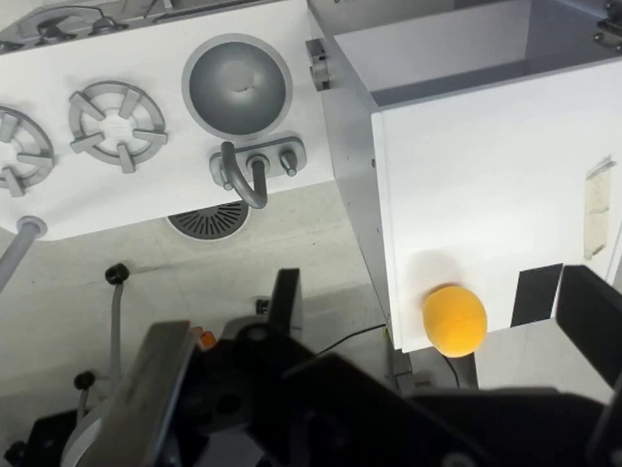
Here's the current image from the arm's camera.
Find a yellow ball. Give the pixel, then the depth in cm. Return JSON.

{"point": [454, 322], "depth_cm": 45}

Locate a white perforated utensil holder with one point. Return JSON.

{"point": null}

